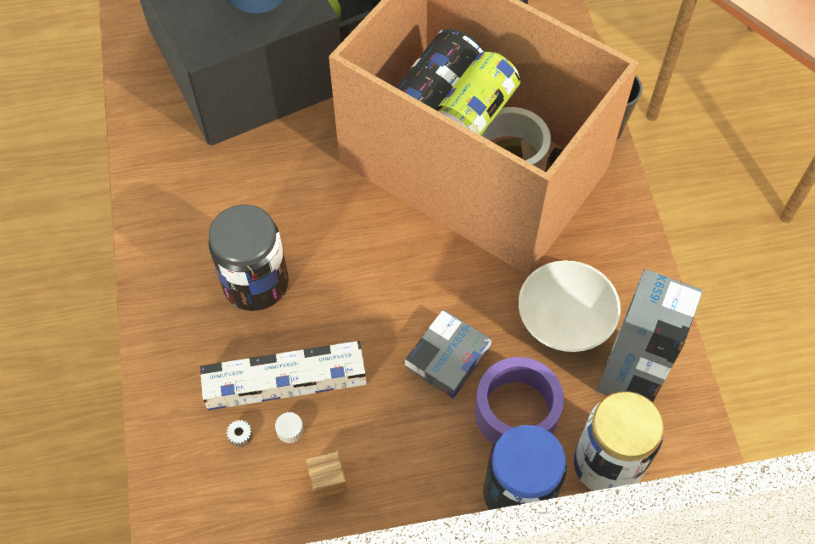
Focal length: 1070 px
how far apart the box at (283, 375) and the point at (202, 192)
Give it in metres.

0.3 meters

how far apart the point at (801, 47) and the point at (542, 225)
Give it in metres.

1.0 meters

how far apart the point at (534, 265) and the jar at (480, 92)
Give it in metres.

0.2 meters

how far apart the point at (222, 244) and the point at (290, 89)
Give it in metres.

0.3 meters

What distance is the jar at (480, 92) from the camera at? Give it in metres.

1.3 meters

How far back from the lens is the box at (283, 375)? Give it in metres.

1.3 meters

